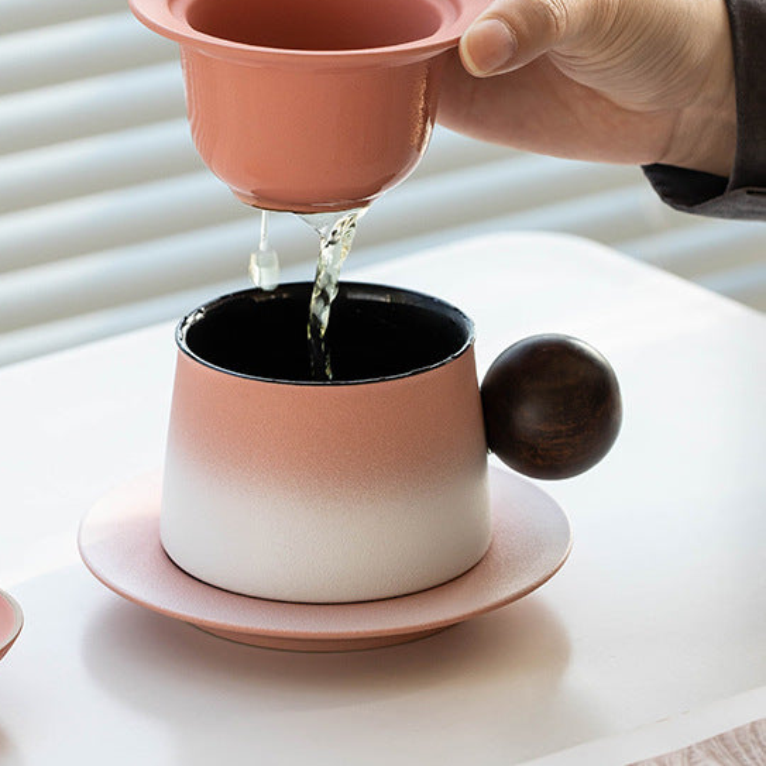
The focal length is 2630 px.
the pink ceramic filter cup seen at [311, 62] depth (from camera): 733 mm
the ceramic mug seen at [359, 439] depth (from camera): 763 mm
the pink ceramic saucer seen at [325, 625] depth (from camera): 756 mm
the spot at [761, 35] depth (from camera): 949 mm
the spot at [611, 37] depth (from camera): 892 mm
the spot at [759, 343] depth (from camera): 984 mm
